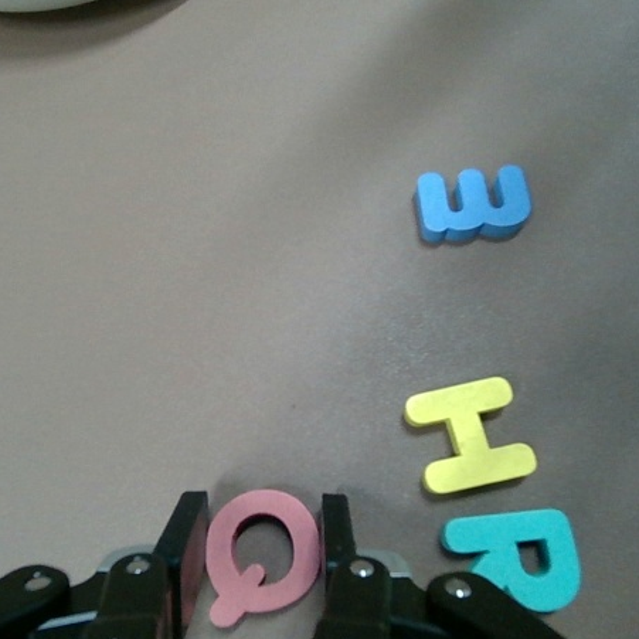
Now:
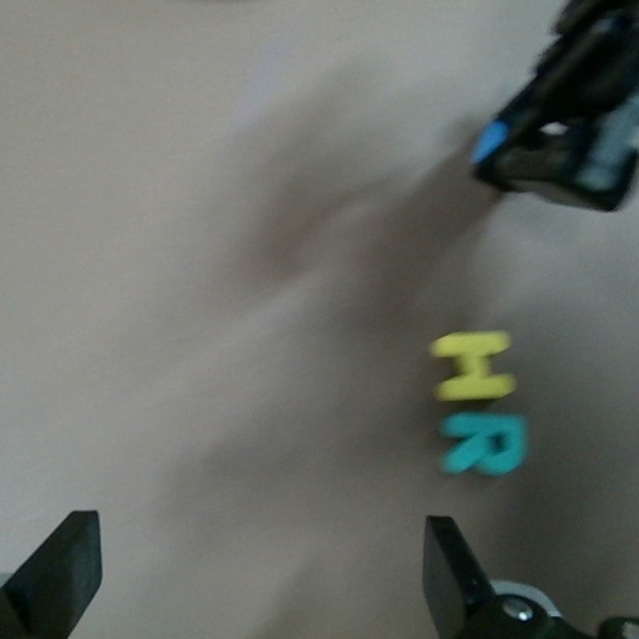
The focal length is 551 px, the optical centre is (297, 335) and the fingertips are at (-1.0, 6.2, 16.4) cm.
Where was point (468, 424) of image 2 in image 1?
[481, 527]
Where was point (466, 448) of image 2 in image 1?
[487, 565]
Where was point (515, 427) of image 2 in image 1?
[551, 527]
